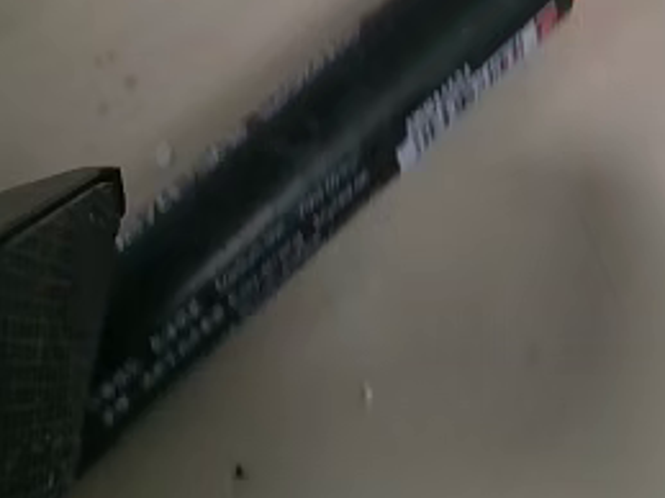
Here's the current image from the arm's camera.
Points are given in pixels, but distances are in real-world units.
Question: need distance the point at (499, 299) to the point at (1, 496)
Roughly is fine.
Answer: Roughly 7 cm in a straight line.

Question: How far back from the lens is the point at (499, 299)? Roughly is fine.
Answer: The camera is 12 cm from the point at (499, 299).

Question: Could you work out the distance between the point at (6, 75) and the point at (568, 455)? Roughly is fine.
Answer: Around 9 cm.

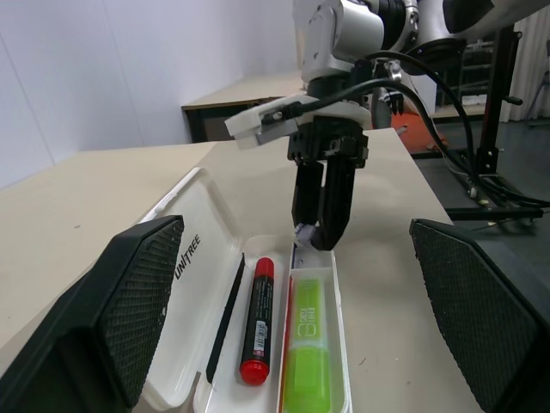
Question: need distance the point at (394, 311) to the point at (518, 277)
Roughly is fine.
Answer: Roughly 20 cm in a straight line.

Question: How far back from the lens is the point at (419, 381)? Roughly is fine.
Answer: The camera is 20 cm from the point at (419, 381).

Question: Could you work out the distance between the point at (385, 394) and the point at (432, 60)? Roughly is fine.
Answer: Around 26 cm.

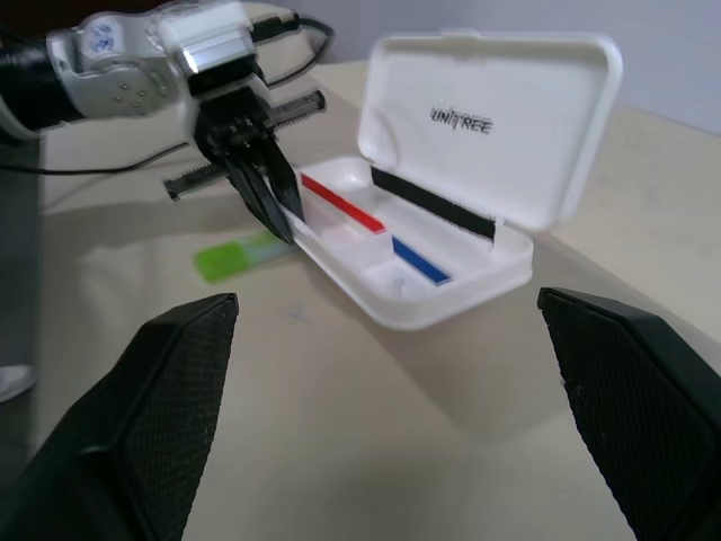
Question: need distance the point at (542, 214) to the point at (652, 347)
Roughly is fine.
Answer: Roughly 19 cm in a straight line.

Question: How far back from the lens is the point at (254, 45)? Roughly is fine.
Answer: The camera is 25 cm from the point at (254, 45).

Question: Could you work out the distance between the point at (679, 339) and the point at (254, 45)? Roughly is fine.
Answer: Around 25 cm.

